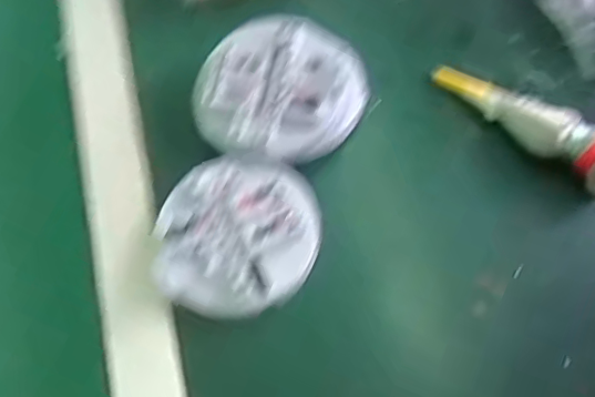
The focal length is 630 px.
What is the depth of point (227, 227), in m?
0.395
